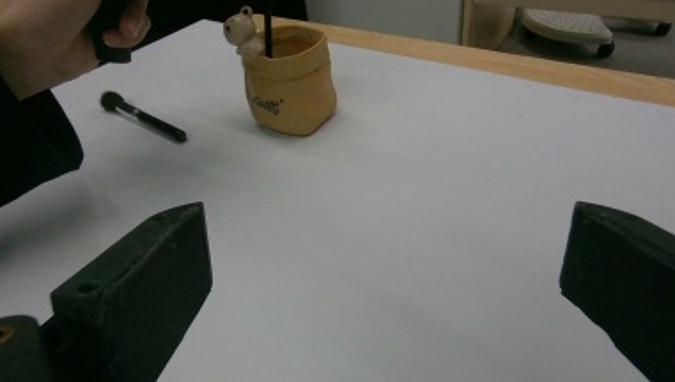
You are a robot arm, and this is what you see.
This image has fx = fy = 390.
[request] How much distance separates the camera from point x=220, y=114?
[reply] roughly 407 millimetres
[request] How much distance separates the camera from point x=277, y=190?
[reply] roughly 307 millimetres
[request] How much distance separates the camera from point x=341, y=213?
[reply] roughly 279 millimetres
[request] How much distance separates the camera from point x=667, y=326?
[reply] roughly 65 millimetres
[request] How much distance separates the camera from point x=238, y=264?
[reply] roughly 256 millimetres
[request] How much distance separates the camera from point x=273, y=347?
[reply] roughly 210 millimetres
